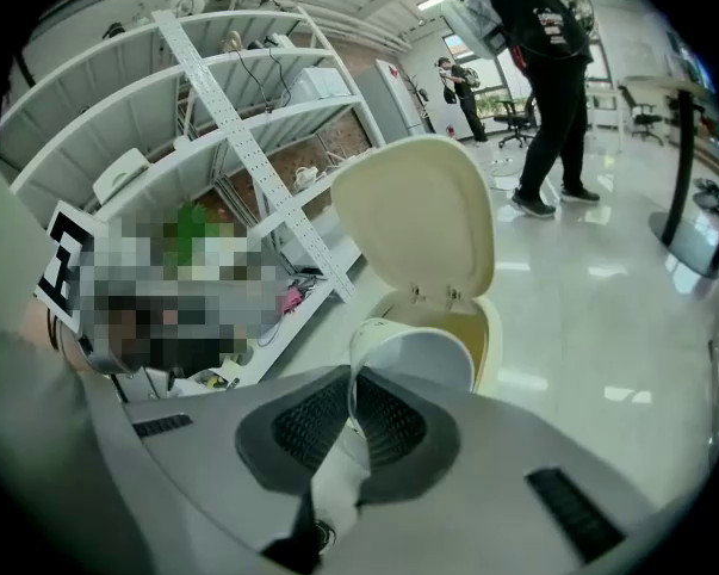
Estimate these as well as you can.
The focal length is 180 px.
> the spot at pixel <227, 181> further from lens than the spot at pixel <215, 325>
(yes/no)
yes
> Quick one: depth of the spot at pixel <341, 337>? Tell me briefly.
Approximately 33.6 inches.
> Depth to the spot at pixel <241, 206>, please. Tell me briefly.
Estimated at 39.7 inches.
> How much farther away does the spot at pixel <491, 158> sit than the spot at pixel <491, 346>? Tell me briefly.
Around 57.2 inches deeper.
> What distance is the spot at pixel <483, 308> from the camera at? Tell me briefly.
Somewhere near 8.9 inches.
